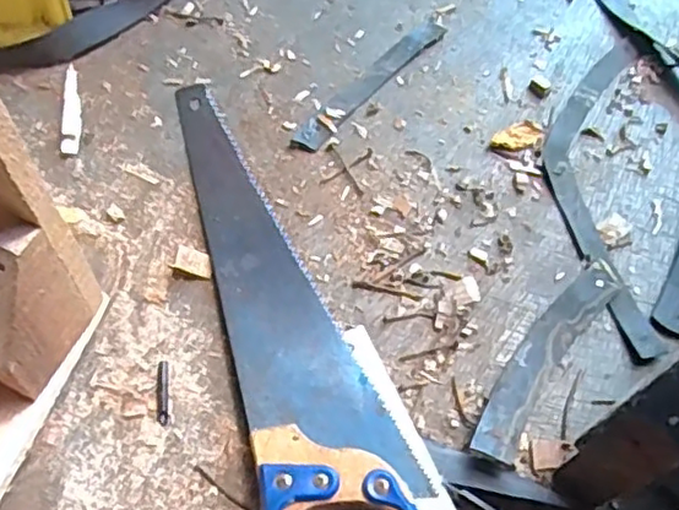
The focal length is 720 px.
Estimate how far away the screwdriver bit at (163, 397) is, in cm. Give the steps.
Edge pixels: (162, 360), (163, 426)
True span ≈ 5.2 cm
Span in the image = √((163 − 162)² + (426 − 360)²) = 66 px
Distance = focal length × true span / span in the image = 720 × 5.2 / 66 = 56.7 cm
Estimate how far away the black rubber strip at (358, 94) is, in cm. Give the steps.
Edge pixels: (297, 147), (436, 22)
True span ≈ 18.9 cm
Span in the image = √((436 − 297)² + (147 − 22)²) = 187 px
Distance = focal length × true span / span in the image = 720 × 18.9 / 187 = 72.8 cm
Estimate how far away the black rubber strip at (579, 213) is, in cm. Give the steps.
Edge pixels: (611, 48), (647, 363)
True span ≈ 30.3 cm
Span in the image = √((647 − 611)² + (363 − 48)²) = 317 px
Distance = focal length × true span / span in the image = 720 × 30.3 / 317 = 68.8 cm
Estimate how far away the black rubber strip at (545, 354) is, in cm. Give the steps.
Edge pixels: (599, 264), (483, 455)
True span ≈ 18.5 cm
Span in the image = √((599 − 483)² + (455 − 264)²) = 223 px
Distance = focal length × true span / span in the image = 720 × 18.5 / 223 = 59.7 cm
